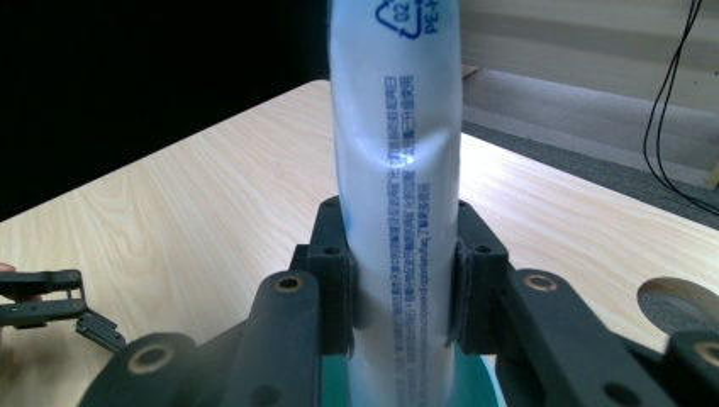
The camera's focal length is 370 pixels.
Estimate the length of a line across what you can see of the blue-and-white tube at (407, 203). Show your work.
Physical size ≈ 2.4 cm
Edges: (343, 203), (457, 203)
Apparent size = 457 − 343 = 114 px
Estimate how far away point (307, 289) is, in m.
0.071
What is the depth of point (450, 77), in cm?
6.7
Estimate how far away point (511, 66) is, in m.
1.456
